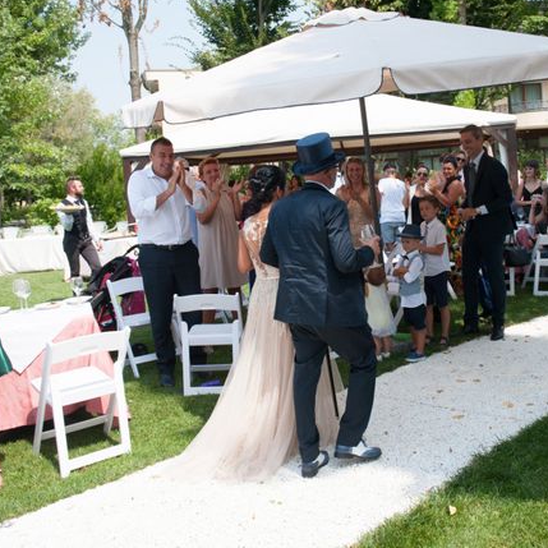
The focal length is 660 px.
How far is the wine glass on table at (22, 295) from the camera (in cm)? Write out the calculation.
Endpoints: (22, 278), (22, 308)
Actual size ≈ 23.9 cm
Size in the image = 308 − 278 = 30 px
Depth = focal length × actual size / size in the image = 660 × 23.9 / 30 = 525.8 cm
